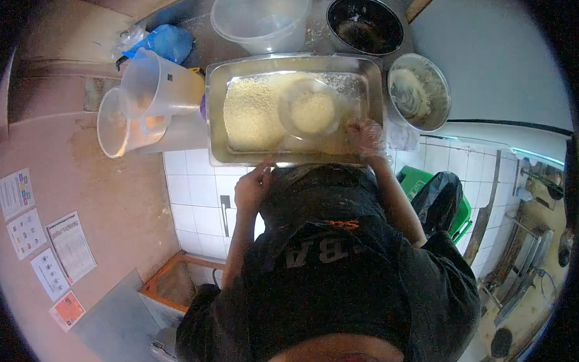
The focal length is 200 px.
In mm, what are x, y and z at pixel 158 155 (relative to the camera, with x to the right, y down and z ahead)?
(-1288, -262, 1592)

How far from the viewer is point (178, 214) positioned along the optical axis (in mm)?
1807

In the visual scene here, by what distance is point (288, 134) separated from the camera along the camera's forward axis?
590 mm

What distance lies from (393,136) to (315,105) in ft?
0.956

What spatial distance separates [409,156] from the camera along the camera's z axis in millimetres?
1411

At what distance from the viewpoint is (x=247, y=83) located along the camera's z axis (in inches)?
22.96

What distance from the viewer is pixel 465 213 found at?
0.864 metres

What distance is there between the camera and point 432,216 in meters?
0.873

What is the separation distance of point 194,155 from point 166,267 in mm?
1224

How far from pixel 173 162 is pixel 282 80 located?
1.529 metres

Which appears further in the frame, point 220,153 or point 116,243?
point 116,243

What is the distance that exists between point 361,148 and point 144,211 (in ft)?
5.909

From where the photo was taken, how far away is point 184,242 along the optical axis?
1904 mm

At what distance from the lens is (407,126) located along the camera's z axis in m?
0.558

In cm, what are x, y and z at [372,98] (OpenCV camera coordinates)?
(27.0, -26.5, 54.9)

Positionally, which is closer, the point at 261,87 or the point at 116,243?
the point at 261,87

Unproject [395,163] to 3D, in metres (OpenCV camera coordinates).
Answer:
(0.884, -0.144, 1.443)

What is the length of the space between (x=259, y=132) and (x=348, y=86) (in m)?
0.328

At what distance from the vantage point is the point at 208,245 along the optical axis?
1.838m

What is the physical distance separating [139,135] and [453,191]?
1.546 m
